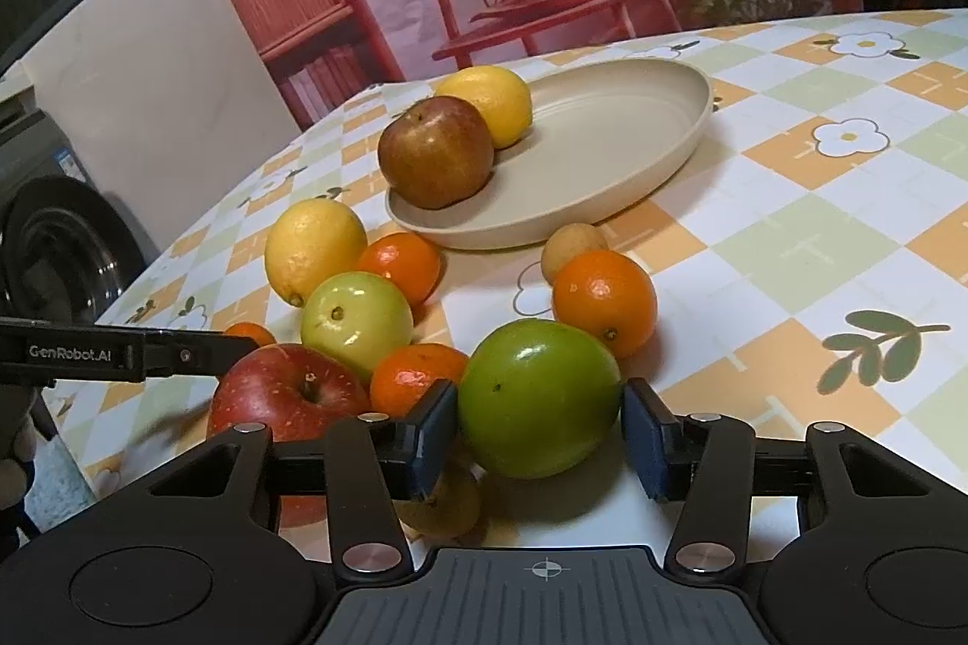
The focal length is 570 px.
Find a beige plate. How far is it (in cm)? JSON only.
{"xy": [614, 127], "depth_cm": 33.7}
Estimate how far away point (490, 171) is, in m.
0.35
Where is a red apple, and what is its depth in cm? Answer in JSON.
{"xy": [285, 387], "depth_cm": 15.9}
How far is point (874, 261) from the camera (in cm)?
18.1
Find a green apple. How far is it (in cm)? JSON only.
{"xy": [538, 394], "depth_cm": 12.8}
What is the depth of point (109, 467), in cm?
25.0
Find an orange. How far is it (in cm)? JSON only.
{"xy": [601, 292], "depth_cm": 17.9}
